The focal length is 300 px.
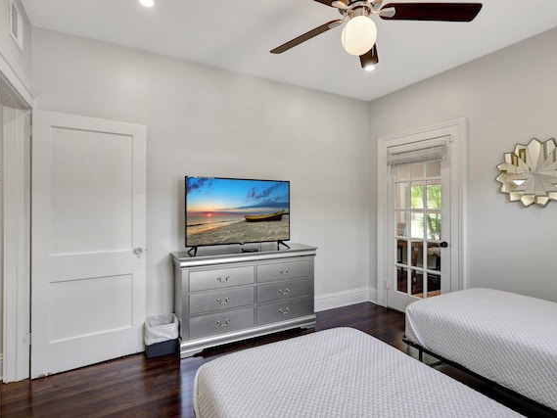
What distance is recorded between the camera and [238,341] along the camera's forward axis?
295cm

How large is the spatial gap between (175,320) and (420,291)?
2755mm

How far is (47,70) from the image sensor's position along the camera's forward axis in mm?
2507

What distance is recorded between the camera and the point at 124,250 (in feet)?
8.74

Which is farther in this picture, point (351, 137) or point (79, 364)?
point (351, 137)

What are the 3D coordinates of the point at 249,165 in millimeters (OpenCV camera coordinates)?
(-331, -485, 3434)

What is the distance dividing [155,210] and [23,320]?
1.29 m

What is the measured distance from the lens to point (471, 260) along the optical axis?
3130 mm

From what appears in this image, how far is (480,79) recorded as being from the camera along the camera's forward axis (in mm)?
3035

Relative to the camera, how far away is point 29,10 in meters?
2.27

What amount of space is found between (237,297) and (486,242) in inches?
98.1

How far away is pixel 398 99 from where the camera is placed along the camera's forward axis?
3.84 metres

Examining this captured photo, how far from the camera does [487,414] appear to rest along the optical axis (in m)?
1.06

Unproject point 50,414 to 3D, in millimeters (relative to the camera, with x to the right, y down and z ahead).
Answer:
(-1462, 1319, 1946)

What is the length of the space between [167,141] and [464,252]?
3.21 m

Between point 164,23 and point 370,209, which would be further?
point 370,209

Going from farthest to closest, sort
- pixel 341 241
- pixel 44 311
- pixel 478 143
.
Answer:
1. pixel 341 241
2. pixel 478 143
3. pixel 44 311

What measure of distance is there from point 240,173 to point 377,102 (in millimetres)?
2201

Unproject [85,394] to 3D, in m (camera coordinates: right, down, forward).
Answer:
(-1.37, 1.31, 2.15)

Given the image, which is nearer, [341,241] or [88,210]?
[88,210]

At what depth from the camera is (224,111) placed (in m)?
3.28

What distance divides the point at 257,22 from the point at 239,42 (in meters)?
0.36

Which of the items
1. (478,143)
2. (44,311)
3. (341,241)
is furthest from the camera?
(341,241)
